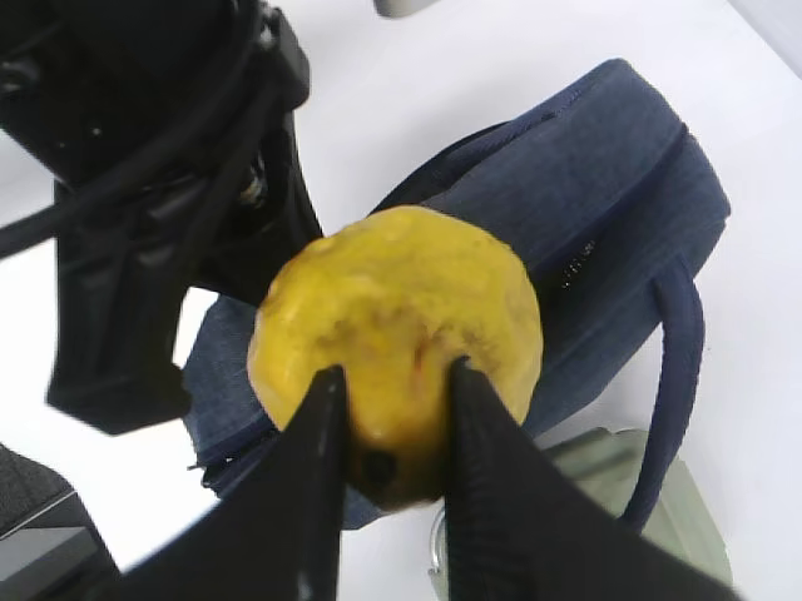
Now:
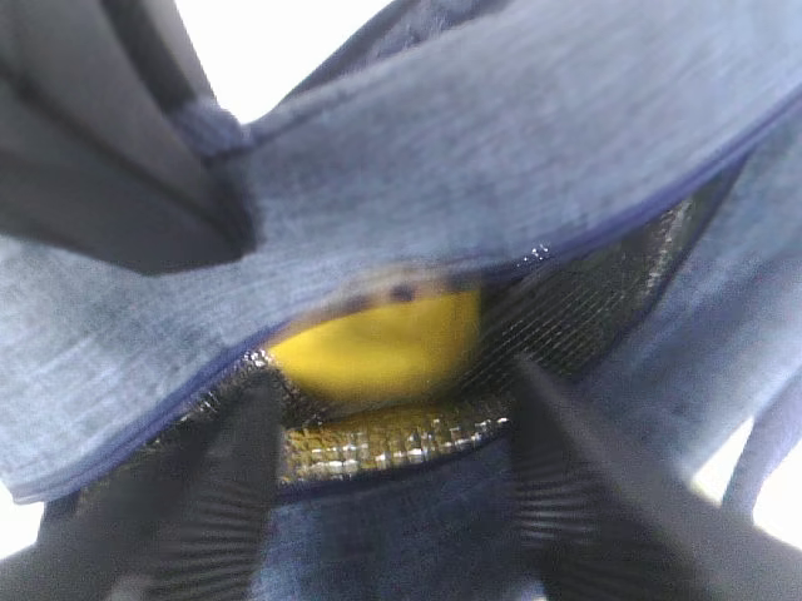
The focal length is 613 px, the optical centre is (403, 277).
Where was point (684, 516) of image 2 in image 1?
on the gripper
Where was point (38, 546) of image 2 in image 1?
on the gripper
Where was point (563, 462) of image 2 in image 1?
on the gripper
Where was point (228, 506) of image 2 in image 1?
on the gripper
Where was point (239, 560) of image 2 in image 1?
on the gripper
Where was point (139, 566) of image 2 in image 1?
on the gripper
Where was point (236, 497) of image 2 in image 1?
on the gripper
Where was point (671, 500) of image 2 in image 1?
on the gripper
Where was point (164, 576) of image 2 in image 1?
on the gripper
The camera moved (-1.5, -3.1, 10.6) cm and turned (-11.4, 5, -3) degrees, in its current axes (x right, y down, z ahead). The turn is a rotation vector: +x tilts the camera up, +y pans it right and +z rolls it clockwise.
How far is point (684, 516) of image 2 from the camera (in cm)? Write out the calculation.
In image 1: it moves with the camera, so can't triangulate
Estimated depth ≈ 7.1 cm
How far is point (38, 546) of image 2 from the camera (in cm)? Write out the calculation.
In image 1: it moves with the camera, so can't triangulate
Estimated depth ≈ 6.4 cm
